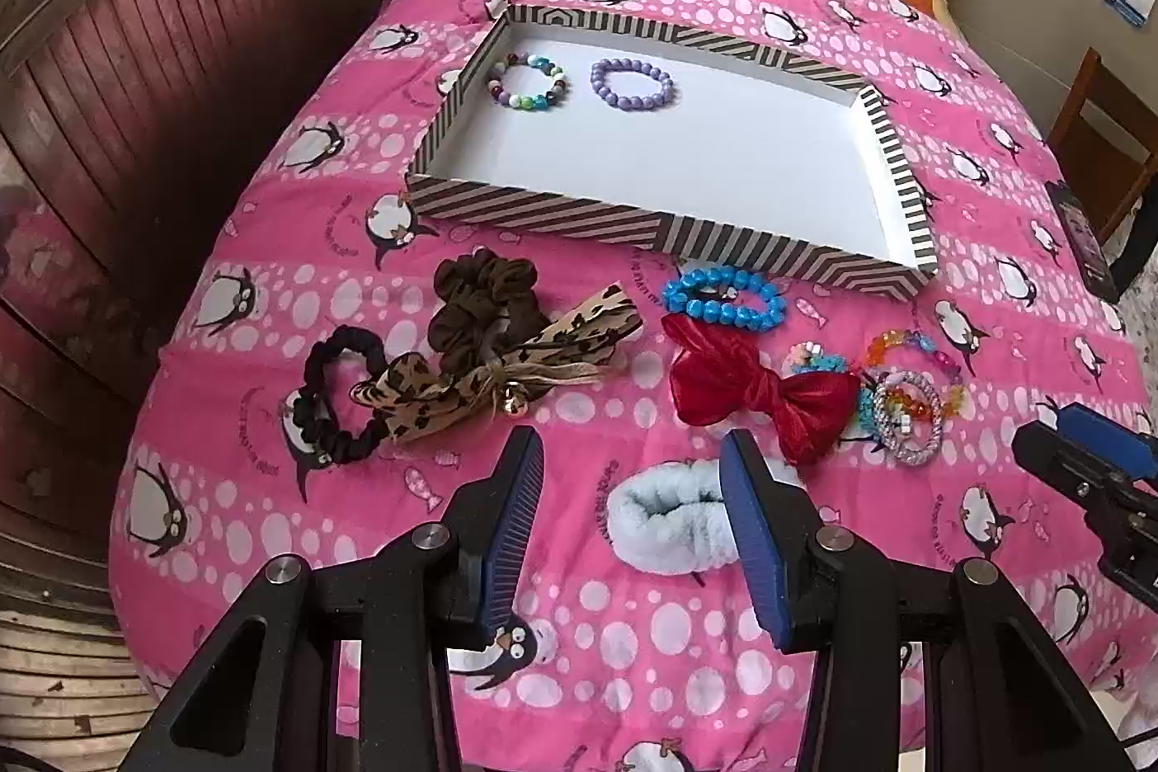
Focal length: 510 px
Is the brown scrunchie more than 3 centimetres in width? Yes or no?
Yes
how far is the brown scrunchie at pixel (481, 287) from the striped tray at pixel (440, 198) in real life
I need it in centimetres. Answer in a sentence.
The striped tray at pixel (440, 198) and the brown scrunchie at pixel (481, 287) sit about 6.2 centimetres from each other.
